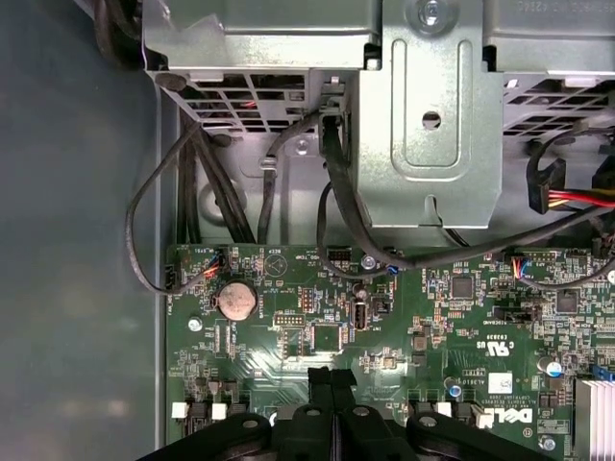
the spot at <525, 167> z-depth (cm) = 22.0
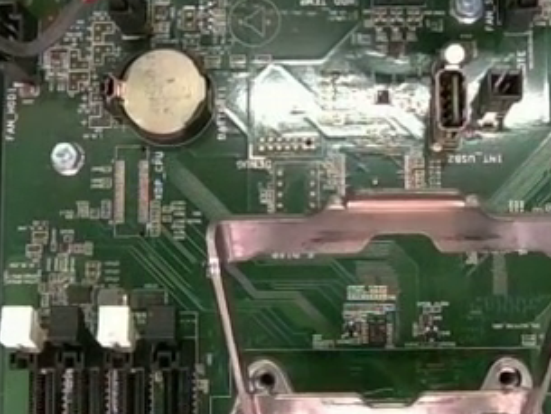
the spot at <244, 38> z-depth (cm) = 17.7
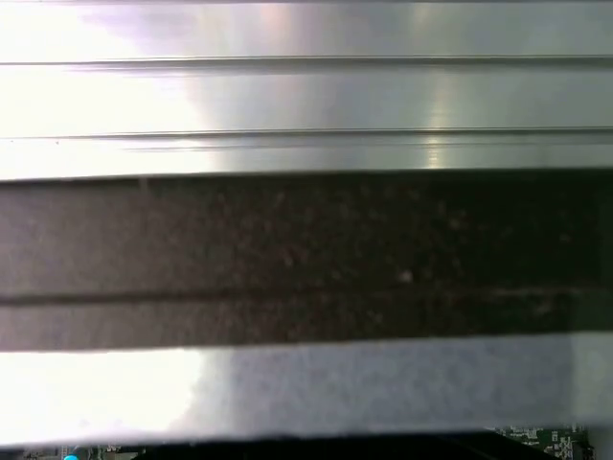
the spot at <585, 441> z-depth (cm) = 17.5
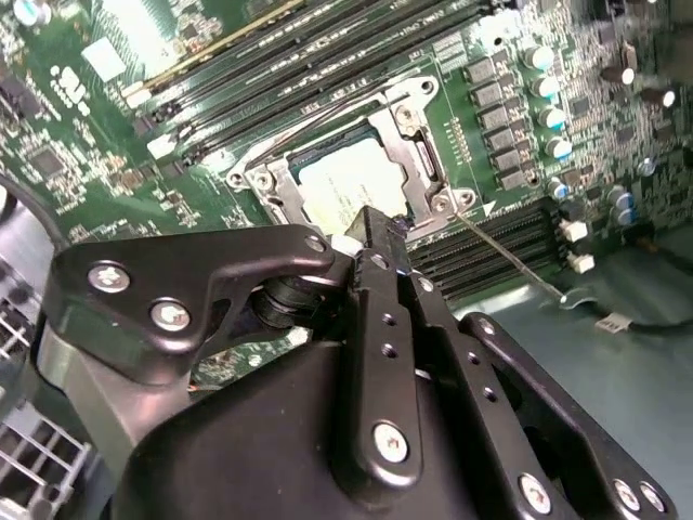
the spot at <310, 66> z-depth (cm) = 17.3
